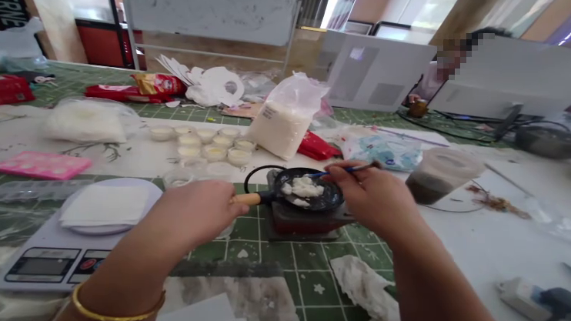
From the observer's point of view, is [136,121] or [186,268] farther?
[136,121]

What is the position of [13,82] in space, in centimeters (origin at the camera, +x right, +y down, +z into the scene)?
(-72.5, -27.6, 55.5)

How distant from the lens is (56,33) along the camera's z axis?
188.5 cm

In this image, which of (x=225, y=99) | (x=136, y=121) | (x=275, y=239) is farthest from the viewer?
(x=225, y=99)

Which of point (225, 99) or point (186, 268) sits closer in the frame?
point (186, 268)

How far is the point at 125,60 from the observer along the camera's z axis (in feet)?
8.236

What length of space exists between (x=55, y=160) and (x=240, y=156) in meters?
0.347

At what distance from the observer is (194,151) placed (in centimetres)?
50.2

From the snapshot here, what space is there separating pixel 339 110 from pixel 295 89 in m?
0.482

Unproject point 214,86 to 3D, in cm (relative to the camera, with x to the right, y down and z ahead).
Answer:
(-25.7, -35.8, 83.0)

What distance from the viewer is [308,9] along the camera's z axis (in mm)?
2075

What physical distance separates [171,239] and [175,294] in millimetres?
184

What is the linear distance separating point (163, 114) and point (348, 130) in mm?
548

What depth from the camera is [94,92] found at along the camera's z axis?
2.155 feet

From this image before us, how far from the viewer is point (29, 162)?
0.396 m

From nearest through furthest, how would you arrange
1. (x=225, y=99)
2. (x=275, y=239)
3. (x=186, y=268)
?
(x=186, y=268) < (x=275, y=239) < (x=225, y=99)

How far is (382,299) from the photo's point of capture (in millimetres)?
325

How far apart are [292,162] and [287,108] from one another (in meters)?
0.172

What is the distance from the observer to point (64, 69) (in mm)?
841

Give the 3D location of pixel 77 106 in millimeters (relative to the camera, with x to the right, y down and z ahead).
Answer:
(-446, -154, 465)

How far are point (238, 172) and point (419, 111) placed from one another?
0.923 m

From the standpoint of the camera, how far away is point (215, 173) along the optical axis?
466mm
